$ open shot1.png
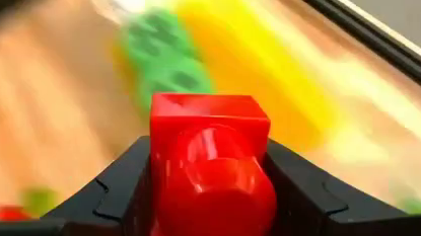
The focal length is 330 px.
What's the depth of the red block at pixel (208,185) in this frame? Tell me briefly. Roughly 2.8 inches from the viewpoint.
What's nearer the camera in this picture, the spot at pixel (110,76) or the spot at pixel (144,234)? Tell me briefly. The spot at pixel (144,234), it seems.
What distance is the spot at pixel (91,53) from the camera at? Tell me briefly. Roughly 19.9 inches from the viewpoint.
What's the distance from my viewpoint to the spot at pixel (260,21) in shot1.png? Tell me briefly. About 19.0 inches.
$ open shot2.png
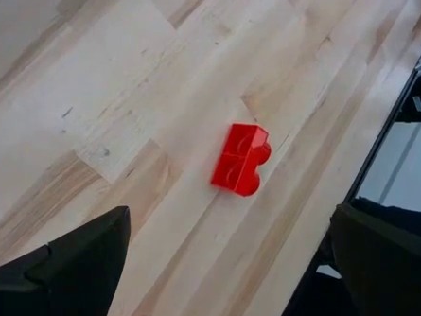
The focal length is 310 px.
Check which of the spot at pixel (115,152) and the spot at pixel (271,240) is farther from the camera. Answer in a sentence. That's the spot at pixel (271,240).
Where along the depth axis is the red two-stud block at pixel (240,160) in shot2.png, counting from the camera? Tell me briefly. Depth: 10.8 inches.
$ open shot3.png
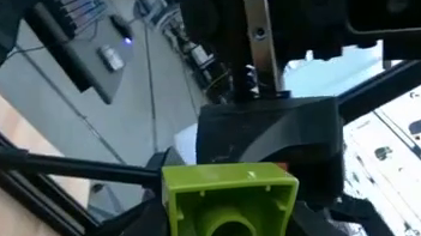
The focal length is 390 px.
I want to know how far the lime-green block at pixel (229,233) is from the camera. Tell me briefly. 3.9 inches or so.
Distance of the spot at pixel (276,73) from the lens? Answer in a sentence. I'd estimate 6.9 inches.
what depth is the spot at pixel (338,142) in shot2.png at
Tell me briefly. 16.0 inches, roughly.
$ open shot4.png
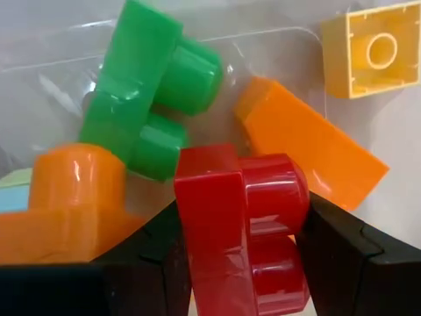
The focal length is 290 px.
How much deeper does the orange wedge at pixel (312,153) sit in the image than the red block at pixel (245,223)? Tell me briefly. About 1.0 inches.
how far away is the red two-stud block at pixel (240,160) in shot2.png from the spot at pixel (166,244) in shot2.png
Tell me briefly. Around 3.9 inches, point to point.
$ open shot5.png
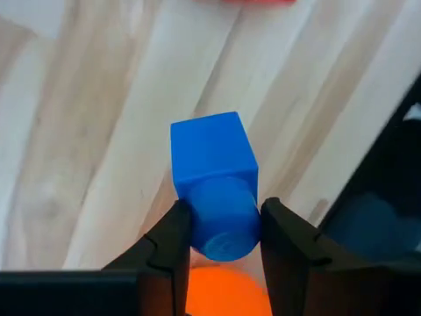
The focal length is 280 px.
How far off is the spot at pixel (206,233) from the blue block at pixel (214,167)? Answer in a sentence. I get 0.9 inches.
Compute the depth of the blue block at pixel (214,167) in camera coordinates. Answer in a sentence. I'd estimate 4.0 inches.
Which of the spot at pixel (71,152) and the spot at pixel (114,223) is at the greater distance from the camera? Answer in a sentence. That would be the spot at pixel (114,223).
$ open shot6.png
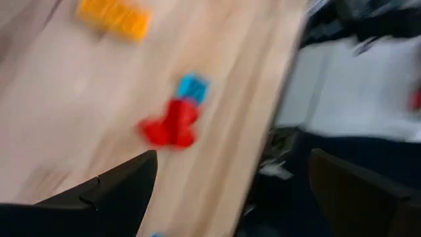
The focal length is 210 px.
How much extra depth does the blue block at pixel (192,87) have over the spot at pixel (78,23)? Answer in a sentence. That's about 2.6 inches.
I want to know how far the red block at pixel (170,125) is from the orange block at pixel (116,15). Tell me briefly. ~5.2 inches
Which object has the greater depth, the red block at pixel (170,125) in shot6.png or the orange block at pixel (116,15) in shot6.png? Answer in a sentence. I think the red block.
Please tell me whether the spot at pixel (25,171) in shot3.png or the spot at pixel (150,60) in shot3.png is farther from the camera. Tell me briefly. Farther: the spot at pixel (150,60) in shot3.png
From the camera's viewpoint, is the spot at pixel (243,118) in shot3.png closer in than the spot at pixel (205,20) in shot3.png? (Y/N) Y
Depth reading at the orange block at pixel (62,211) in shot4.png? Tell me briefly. Maybe 3.1 inches.
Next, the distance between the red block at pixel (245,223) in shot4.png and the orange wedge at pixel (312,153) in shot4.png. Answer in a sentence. I get 1.7 inches.
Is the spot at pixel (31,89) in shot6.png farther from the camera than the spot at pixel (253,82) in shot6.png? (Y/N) N
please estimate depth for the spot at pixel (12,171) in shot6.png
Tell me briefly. 7.5 inches or so.
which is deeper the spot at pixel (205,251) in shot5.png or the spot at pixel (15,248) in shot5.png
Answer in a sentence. I'd go with the spot at pixel (15,248) in shot5.png.
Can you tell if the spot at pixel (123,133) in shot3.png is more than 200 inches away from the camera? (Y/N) N
